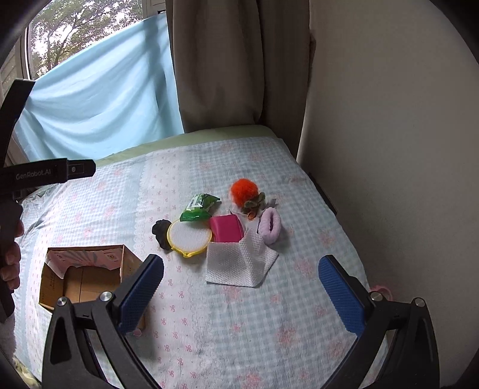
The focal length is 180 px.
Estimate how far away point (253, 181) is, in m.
0.553
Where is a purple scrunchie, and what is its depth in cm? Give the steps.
Location: (270, 224)
Edges: (265, 244), (274, 208)
Apparent size = √((274 - 265)² + (244 - 208)²) = 37 px
Real size ≈ 8.5 cm
Distance from the camera = focal length × real size / apparent size = 180 × 8.5 / 37 = 41.4 cm
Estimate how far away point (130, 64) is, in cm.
58.8
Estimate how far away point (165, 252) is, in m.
0.419
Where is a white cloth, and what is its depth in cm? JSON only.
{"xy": [238, 263], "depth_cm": 38.4}
